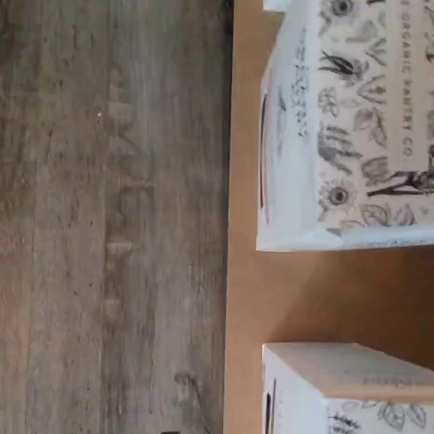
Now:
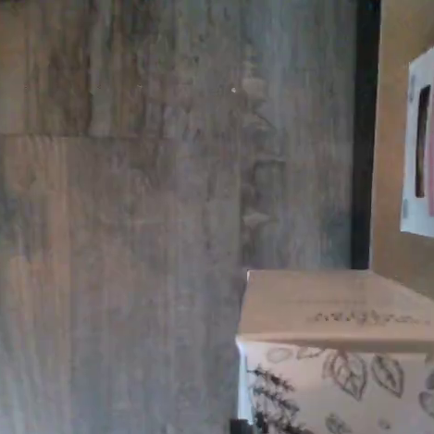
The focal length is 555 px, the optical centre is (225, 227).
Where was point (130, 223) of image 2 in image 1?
out of view
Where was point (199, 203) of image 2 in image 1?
[60, 229]
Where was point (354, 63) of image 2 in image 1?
[223, 90]
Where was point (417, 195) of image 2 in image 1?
[262, 202]
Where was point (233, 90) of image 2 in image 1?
[99, 113]
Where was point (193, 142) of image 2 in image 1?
[55, 166]
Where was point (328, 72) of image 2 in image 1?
[197, 98]
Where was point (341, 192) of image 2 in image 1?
[213, 218]
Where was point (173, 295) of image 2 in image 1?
[27, 331]
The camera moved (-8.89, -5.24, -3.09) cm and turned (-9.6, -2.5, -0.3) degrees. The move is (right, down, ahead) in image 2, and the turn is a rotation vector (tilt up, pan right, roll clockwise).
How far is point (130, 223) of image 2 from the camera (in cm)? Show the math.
Same point in image 1: out of view, so can't triangulate
Estimated depth ≈ 47.0 cm
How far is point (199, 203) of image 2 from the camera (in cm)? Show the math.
Same point in image 1: (60, 229)
Lens distortion: small
Corrected for the turn = (60, 229) rotated by (9.6, 2.5, 0.3) degrees = (84, 135)
Disparity in x = 84 - 199 = -115 px
Pixels from centre = 84 - 225 = -141 px
Depth = (focal length * move right - pixels from centre * move ahead) / disparity = (555 * (-8.89) - (-141) * (-3.09)) / (-115) = (-4933.95 - 435.69) / (-115) = -5369.64 / (-115) = 46.7 cm
